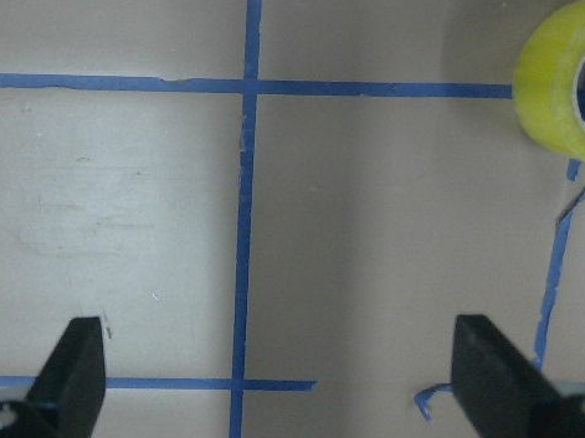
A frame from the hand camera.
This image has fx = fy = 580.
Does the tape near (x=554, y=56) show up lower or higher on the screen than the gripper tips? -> Higher.
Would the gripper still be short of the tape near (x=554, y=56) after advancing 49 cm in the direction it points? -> No.
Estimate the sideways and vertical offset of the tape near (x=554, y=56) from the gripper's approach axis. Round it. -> 19 cm right / 8 cm up.
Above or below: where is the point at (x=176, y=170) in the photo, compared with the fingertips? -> Above.
